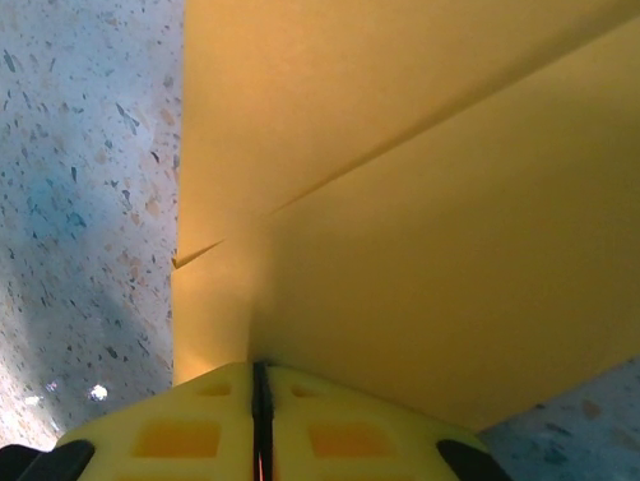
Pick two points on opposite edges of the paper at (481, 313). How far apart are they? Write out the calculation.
Physical span ≈ 3.6 cm
Edge pixels: (394, 148), (530, 405)
Span in the image = √((530 − 394)² + (405 − 148)²) = 291 px
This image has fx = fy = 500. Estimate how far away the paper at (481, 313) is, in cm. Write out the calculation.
Depth = focal length × physical span / span in the image = 500 × 3.6 / 291 = 6.2 cm
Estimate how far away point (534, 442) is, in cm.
6.4
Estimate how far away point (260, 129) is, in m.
0.074
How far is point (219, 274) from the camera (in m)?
0.090
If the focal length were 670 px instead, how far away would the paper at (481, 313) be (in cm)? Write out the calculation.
Depth = focal length × physical span / span in the image = 670 × 3.6 / 291 = 8.3 cm
